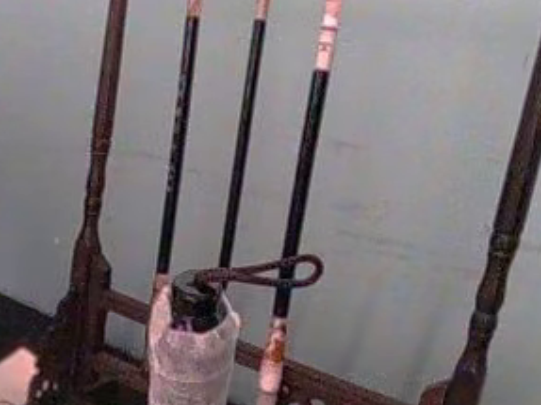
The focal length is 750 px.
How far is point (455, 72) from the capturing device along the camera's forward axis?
19.21 inches

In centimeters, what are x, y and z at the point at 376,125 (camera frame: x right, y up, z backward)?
(6.8, 5.2, -51.8)

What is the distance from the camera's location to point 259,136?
22.24 inches

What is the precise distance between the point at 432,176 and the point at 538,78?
0.508ft

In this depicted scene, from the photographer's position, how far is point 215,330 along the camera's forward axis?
0.357 ft

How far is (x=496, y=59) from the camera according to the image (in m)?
0.475

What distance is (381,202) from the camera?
522mm

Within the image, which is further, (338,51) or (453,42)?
(338,51)

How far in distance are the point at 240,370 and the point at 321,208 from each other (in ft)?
0.485

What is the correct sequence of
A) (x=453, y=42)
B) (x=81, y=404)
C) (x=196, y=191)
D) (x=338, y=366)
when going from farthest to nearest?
(x=196, y=191), (x=338, y=366), (x=81, y=404), (x=453, y=42)

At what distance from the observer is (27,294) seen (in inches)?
28.53

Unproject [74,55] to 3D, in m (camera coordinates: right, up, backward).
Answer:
(-0.177, 0.133, -0.655)

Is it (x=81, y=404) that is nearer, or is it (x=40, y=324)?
(x=81, y=404)

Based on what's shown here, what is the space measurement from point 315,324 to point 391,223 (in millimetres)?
98

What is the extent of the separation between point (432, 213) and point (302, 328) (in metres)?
0.133

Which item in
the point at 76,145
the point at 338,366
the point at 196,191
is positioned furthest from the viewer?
the point at 76,145

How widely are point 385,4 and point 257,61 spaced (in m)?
0.135

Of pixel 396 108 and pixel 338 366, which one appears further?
pixel 338 366

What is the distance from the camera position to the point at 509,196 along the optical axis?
0.364m

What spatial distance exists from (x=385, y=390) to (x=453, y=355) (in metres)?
0.057

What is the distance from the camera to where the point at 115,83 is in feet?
1.541

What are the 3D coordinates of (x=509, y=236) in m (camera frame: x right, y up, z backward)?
(0.109, -0.016, -0.367)

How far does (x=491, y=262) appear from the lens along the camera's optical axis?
0.372 meters
